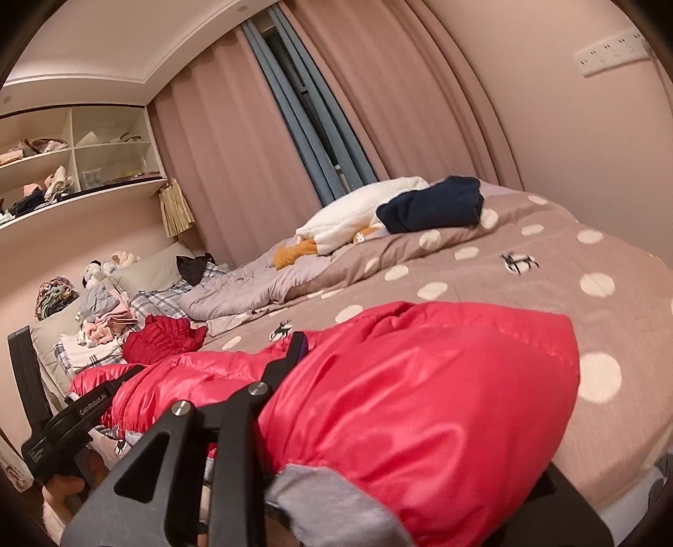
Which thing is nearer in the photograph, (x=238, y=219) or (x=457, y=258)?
(x=457, y=258)

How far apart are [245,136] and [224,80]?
55.4cm

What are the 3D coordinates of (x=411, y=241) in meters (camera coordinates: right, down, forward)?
(0.223, -0.105, 0.746)

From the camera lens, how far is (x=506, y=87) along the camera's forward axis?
89.5 cm

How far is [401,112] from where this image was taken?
4.260 ft

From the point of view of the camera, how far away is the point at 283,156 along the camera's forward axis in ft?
5.157

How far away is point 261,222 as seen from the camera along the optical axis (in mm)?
1782

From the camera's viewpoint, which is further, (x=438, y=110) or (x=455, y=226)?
(x=438, y=110)

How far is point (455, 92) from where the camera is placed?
116.7 cm

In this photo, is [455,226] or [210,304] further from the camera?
[210,304]

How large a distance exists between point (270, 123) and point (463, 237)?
1.477 metres

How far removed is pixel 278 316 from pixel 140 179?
1.702 m

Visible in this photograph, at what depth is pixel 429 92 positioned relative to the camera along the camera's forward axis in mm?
1207

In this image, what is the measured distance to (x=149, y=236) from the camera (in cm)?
167.8

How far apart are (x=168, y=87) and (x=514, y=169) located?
2810 mm

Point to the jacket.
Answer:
[420, 400]

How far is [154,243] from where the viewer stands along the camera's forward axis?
5.581 ft

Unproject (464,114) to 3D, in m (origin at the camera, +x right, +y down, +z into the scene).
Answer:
(0.782, -0.995, 1.217)
